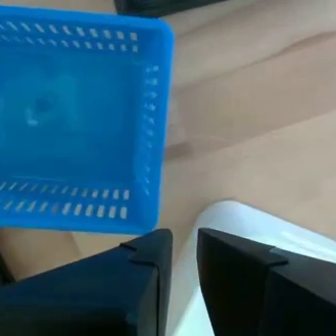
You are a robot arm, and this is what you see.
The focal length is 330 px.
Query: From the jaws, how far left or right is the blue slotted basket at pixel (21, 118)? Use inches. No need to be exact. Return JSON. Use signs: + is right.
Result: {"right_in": -4}
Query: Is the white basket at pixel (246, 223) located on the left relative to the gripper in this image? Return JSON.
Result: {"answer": false}
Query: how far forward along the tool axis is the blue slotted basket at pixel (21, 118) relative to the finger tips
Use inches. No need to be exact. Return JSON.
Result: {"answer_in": 5}
